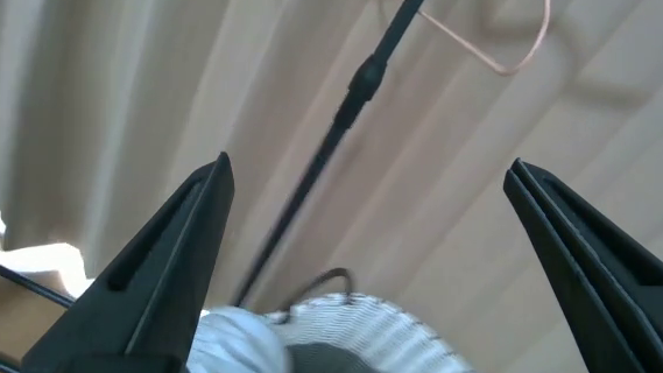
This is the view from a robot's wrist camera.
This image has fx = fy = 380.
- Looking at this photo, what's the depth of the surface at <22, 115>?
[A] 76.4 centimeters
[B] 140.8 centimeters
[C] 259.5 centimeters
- A
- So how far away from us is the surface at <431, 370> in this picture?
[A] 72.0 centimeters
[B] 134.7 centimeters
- A
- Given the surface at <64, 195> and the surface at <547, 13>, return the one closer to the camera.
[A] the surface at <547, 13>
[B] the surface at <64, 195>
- A
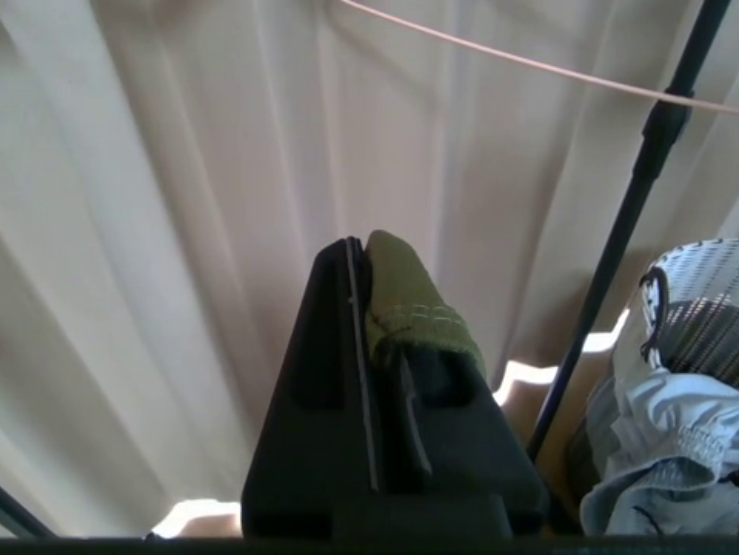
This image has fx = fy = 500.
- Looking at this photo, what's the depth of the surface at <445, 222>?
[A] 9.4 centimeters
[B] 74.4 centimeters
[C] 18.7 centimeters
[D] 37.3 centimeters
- B
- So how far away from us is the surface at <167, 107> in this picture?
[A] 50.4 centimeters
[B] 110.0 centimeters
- A
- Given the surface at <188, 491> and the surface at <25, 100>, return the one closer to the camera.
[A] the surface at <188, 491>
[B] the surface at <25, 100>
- B
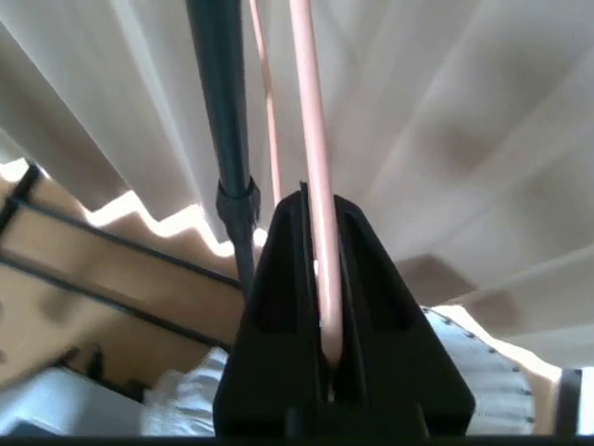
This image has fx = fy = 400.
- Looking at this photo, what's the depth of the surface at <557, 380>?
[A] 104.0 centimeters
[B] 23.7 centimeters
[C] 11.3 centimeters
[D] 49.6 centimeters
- A
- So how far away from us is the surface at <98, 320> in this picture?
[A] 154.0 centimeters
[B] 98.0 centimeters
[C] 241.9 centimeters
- B
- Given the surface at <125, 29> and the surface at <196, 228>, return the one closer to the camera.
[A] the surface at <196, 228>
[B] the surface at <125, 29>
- B
